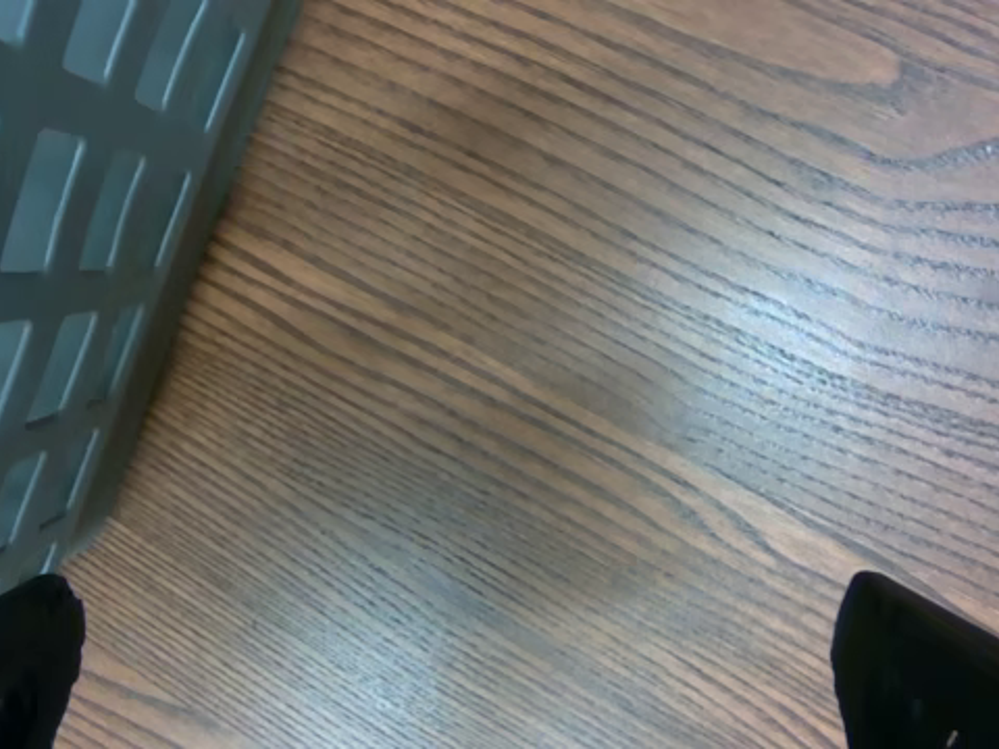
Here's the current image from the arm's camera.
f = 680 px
(1) Give the distance from the end effector fingertips to the grey basket located at [9, 134]. Measure in metres. Tell me briefly.
Solution: 0.112 metres in a straight line.
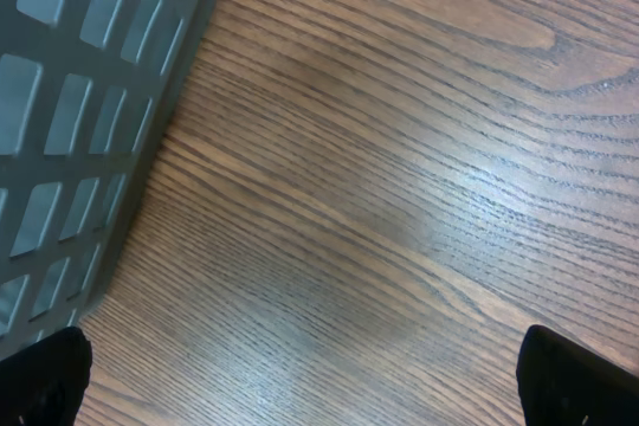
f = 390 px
(2) Give the distance from the end effector fingertips to the grey basket located at [49, 76]. Measure in metres. Tell me briefly.
Solution: 0.114 metres in a straight line.
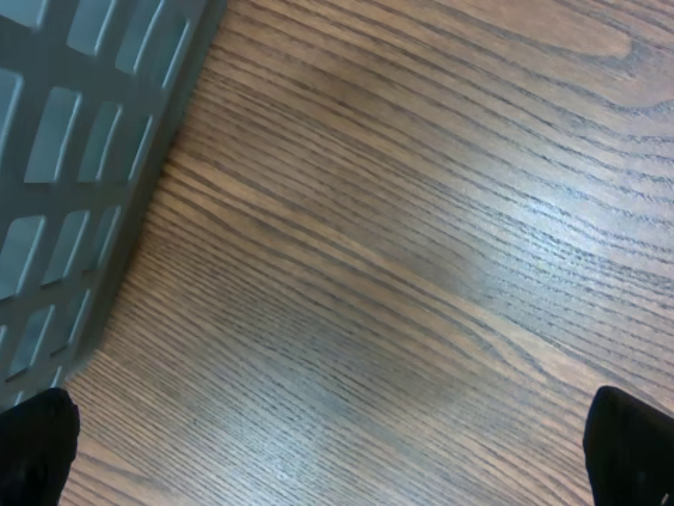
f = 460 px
(3) Give the distance from the end effector fingertips to the grey basket located at [28, 90]. Measure in metres. Tell me briefly.
Solution: 0.099 metres in a straight line.
